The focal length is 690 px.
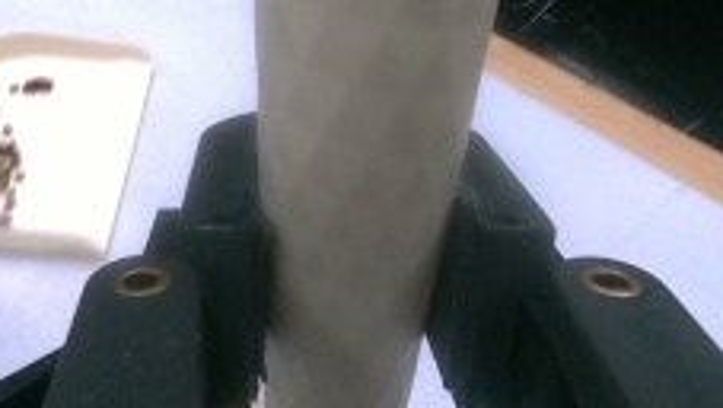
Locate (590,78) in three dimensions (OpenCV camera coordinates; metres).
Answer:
(0.635, -0.356, 2.005)

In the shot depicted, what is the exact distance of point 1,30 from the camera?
436mm

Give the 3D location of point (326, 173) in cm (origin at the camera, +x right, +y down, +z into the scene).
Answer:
(-0.4, -0.3, 7.4)

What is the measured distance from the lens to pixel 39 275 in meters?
0.294

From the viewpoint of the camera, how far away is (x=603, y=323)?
2.71 inches

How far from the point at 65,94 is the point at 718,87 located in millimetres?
1667

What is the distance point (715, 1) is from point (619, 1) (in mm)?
262

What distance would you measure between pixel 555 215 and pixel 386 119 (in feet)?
1.149

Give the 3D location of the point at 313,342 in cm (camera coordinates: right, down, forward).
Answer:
(-0.6, 1.8, 9.0)

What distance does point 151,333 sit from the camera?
0.063 m

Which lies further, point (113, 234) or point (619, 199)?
point (619, 199)

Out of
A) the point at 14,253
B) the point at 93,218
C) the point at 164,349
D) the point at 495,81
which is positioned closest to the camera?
the point at 164,349

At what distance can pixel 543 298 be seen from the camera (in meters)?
0.077

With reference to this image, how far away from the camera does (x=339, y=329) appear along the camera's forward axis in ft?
0.288

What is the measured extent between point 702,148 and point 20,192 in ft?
1.506

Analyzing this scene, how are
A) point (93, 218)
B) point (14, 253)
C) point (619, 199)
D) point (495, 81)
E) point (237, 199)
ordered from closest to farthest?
point (237, 199)
point (14, 253)
point (93, 218)
point (619, 199)
point (495, 81)

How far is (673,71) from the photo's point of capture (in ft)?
5.885

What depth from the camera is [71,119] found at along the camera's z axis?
0.377 m

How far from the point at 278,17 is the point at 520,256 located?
3.7 centimetres

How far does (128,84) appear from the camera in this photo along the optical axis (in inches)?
16.28

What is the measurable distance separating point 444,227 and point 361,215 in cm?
1.3

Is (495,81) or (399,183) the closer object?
(399,183)
